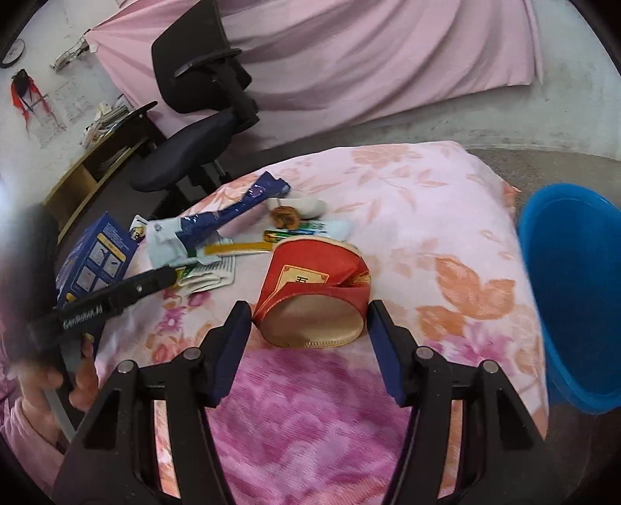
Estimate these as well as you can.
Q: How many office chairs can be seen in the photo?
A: There is one office chair.
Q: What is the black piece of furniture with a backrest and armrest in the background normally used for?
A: Sitting on
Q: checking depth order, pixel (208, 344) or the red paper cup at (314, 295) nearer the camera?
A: Between pixel (208, 344) and the red paper cup at (314, 295), the one more in the foreground is pixel (208, 344).
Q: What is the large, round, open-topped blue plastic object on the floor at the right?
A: A plastic tub or bucket
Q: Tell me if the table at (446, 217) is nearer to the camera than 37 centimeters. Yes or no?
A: yes
